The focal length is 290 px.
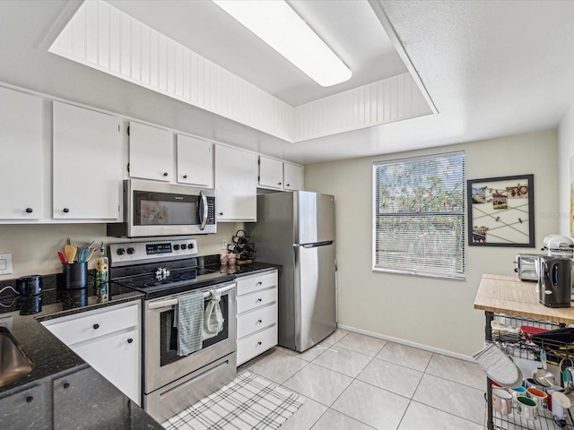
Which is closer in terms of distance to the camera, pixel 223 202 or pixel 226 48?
pixel 226 48

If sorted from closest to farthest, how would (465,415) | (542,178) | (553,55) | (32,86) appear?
(553,55), (32,86), (465,415), (542,178)

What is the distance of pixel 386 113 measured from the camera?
221 cm

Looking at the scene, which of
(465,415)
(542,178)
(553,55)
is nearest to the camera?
(553,55)

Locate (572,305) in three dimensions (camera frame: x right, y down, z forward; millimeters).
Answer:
(1419, 448, 1455)

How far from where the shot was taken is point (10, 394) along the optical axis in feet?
2.51

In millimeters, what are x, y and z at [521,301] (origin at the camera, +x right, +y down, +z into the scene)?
(1212, 447, 1514)

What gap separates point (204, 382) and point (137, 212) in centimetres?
138

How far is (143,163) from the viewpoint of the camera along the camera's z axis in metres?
2.24

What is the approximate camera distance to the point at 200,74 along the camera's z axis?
192cm

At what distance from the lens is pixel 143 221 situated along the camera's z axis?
216cm

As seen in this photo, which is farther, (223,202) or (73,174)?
(223,202)

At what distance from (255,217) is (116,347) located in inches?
68.5

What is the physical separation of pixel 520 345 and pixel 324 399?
1374mm

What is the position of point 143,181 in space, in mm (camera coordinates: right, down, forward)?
(-1062, -250, 2174)

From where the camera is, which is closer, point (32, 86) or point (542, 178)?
point (32, 86)

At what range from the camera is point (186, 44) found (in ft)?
5.86

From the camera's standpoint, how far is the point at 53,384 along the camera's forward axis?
819mm

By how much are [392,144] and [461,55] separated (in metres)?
1.54

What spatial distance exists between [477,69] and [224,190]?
2.15 m

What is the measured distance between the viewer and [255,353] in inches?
109

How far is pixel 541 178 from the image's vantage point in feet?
8.25

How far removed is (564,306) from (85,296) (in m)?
2.63
